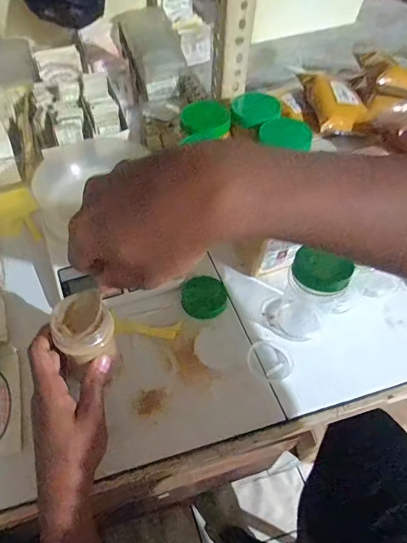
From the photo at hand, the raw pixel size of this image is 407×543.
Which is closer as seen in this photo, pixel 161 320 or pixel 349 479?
pixel 161 320

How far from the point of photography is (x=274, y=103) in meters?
0.567

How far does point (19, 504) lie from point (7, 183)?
0.435m

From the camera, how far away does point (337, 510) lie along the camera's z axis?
0.671 m

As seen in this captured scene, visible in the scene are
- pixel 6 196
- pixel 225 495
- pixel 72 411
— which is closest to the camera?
pixel 72 411

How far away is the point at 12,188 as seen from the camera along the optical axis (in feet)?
1.936

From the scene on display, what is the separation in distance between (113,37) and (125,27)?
0.028 metres

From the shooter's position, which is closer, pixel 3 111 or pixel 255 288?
pixel 255 288

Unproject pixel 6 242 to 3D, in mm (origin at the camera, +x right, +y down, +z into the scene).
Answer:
(-265, -37, 528)

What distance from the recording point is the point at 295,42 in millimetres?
838

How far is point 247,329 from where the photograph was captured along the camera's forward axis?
1.543ft

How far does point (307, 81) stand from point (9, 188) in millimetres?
488

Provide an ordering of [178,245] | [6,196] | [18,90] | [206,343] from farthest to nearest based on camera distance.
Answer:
[18,90]
[6,196]
[206,343]
[178,245]

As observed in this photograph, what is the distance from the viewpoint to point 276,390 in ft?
1.390

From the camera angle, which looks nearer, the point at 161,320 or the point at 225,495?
the point at 161,320

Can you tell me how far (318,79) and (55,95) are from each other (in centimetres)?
40.2

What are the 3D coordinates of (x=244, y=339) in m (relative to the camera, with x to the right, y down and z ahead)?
(0.044, 0.079, 0.458)

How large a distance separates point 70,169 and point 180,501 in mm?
878

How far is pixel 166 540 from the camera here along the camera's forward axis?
93.8 cm

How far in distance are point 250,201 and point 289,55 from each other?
74.3 cm

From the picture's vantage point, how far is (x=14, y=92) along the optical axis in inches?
25.14

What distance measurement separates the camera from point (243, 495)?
1002 mm

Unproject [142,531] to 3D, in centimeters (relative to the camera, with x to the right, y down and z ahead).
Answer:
(-15.3, 64.8, 93.9)
